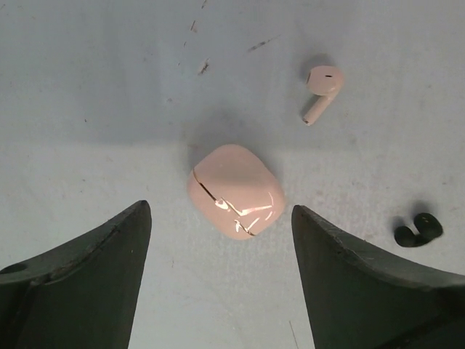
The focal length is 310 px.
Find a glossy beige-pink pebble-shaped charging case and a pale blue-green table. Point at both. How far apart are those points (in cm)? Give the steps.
Glossy beige-pink pebble-shaped charging case: at (236, 190), depth ≈ 16.6 cm
Pale blue-green table: at (22, 109), depth ≈ 17.7 cm
Gap in the image plane ≈ 13.0 cm
Depth gap = 17.7 − 16.6 = 1.1 cm
Distance = √(gap in the image plane² + depth gap²) = √(13.0² + 1.1²) = 13.0 cm
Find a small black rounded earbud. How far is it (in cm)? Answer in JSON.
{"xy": [421, 229], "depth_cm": 18.5}
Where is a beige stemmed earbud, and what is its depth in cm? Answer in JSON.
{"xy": [321, 86], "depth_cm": 15.8}
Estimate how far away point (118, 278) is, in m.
0.115
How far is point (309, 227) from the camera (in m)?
0.121
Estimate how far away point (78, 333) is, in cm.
8.3
